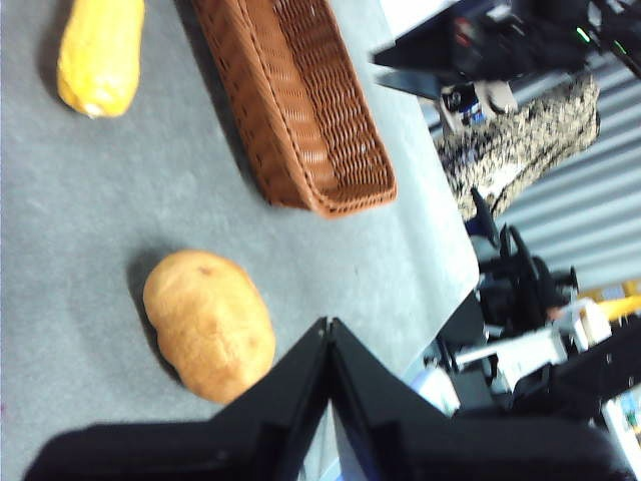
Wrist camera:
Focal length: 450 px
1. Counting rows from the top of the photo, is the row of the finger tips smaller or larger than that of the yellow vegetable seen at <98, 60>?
larger
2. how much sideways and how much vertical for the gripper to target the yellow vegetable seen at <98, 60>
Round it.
left by 13 centimetres, up by 8 centimetres
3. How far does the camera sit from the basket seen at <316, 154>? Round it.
49 centimetres
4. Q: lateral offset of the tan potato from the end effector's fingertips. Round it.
left by 6 centimetres
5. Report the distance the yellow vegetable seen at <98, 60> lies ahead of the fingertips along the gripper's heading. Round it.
15 centimetres
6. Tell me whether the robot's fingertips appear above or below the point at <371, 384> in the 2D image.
above
